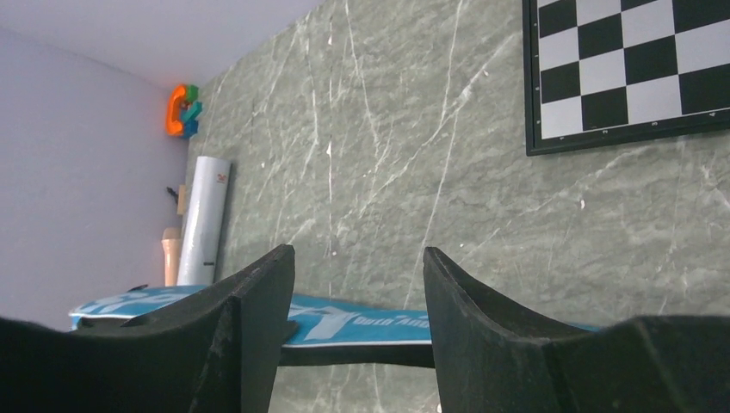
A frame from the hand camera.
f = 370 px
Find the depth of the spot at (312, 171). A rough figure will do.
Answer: Approx. 61 cm
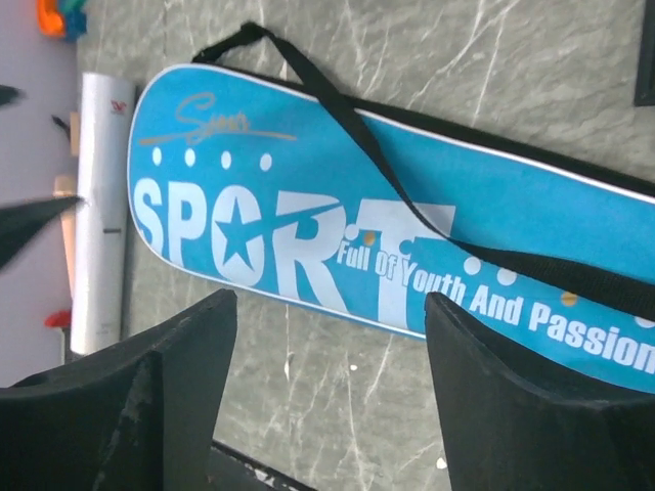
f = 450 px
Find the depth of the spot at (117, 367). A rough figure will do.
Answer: Approx. 8 cm
